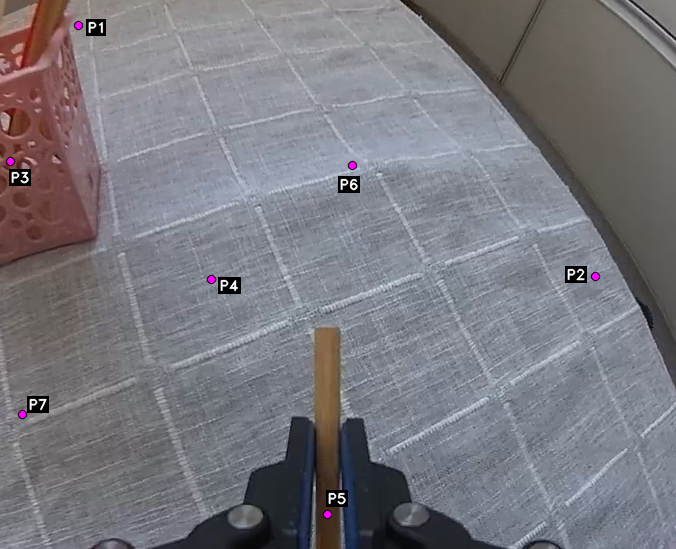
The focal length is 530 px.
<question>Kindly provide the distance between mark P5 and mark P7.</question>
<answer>139 mm.</answer>
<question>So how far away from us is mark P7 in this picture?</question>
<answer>142 mm.</answer>
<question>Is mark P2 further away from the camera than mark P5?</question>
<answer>Yes.</answer>
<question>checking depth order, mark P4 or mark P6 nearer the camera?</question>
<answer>Mark P4.</answer>
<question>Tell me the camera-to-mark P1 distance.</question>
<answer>293 mm.</answer>
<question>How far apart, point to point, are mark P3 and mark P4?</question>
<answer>106 mm.</answer>
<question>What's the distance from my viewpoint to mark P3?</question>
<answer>136 mm.</answer>
